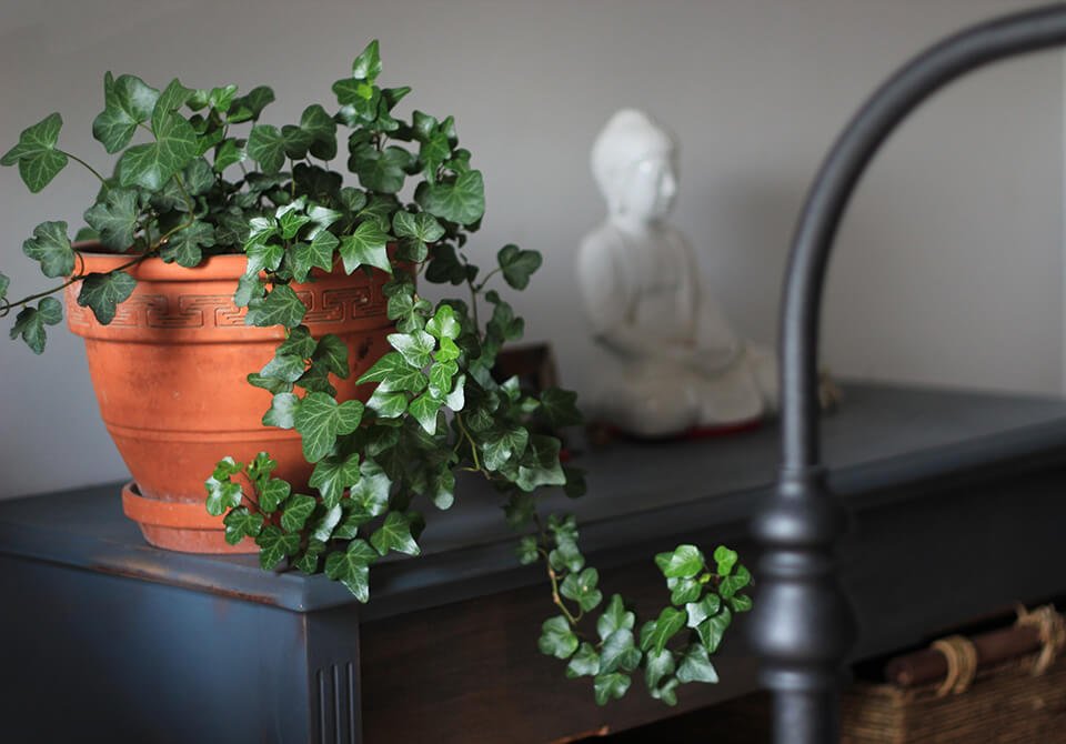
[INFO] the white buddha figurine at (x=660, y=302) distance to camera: 1.736 meters
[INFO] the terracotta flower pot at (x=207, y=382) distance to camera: 1.275 meters
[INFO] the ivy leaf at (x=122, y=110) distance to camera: 1.241 meters
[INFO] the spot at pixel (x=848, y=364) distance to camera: 2.184 meters
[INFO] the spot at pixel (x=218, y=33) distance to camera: 1.586 meters
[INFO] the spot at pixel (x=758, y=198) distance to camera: 2.031 meters
